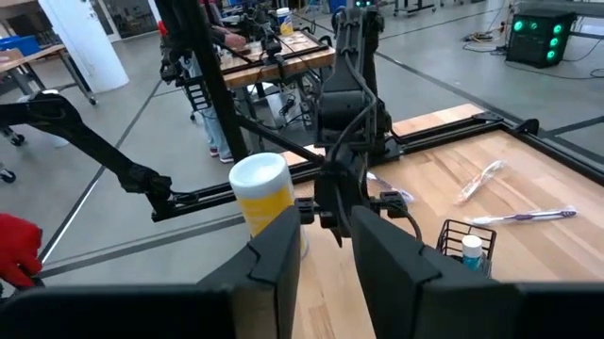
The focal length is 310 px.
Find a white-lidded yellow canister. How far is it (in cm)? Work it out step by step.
Position in the image: (259, 175)
Endpoints: (238, 201), (291, 180)
Apparent size = sqrt((291 - 238)**2 + (201 - 180)**2) = 57 px
True size ~ 9.8 cm
Distance = focal length * true size / apparent size = 310 * 9.8 / 57 = 53.3 cm
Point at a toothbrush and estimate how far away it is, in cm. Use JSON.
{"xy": [554, 215], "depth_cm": 58.6}
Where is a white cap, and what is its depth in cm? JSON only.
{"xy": [470, 241], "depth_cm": 40.6}
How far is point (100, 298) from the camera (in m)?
0.03
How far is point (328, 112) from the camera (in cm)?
41.8
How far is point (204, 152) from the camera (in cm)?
298.8
